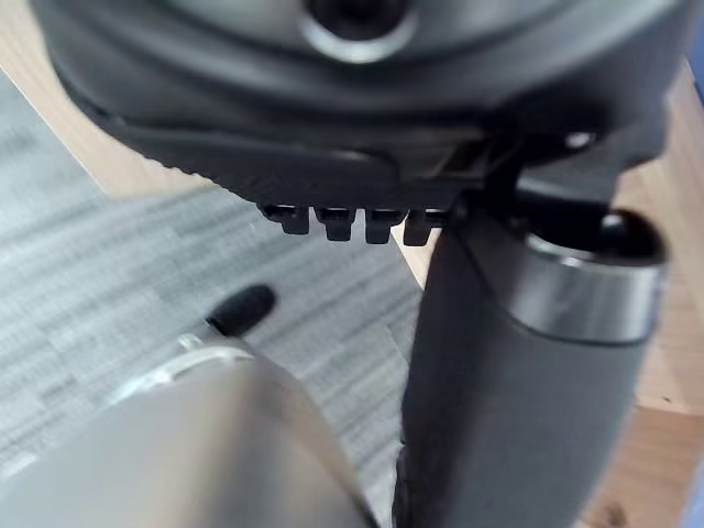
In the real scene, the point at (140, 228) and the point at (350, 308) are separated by 381 mm, point to point.
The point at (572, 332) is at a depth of 42 mm.
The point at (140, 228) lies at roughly 522 mm from the camera.
